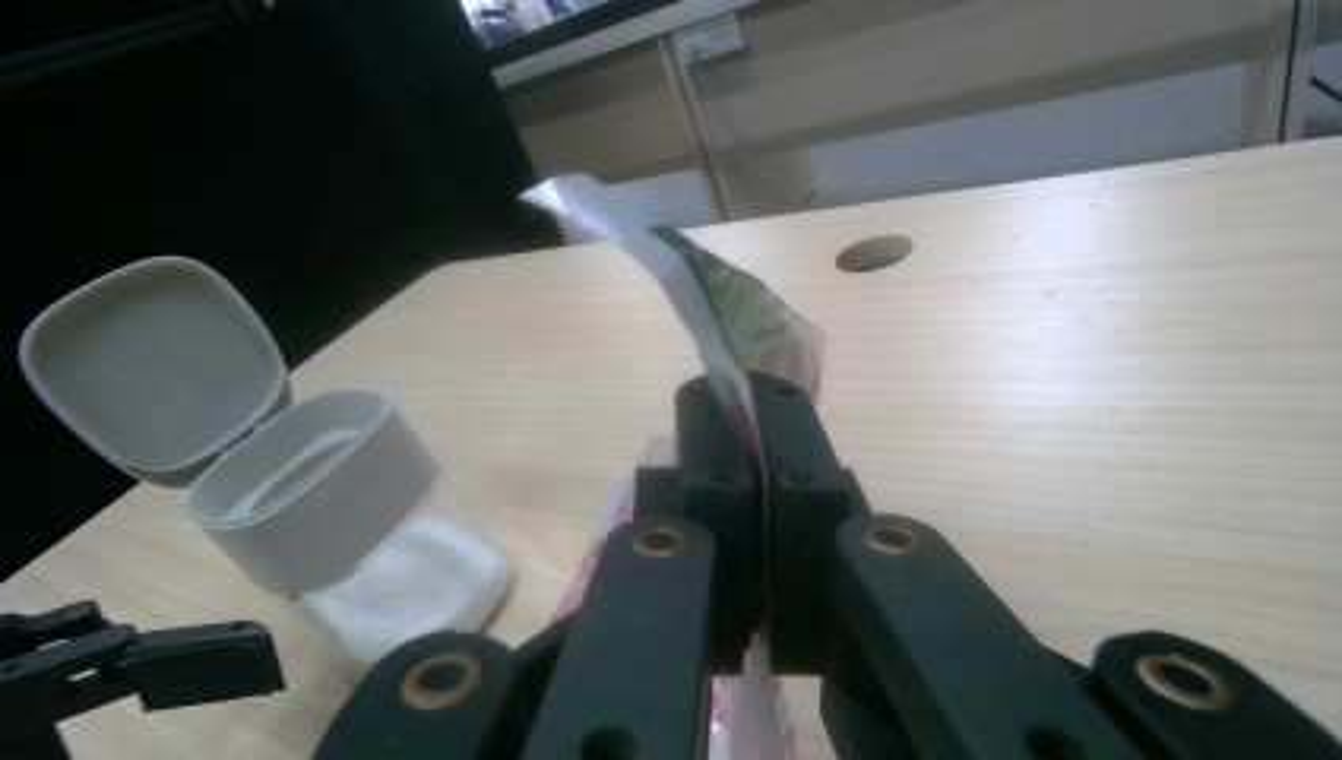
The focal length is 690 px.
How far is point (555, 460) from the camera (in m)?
0.378
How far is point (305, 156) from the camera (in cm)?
129.9
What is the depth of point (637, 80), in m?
1.754
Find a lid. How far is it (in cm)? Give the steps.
Pixel: (150, 359)
Opposite edges: (90, 283), (222, 449)
Size in pixels = sqrt((222 - 90)^2 + (449 - 283)^2) = 212 px
True size: about 7.7 cm
Depth = focal length * true size / size in pixels = 690 * 7.7 / 212 = 25.1 cm
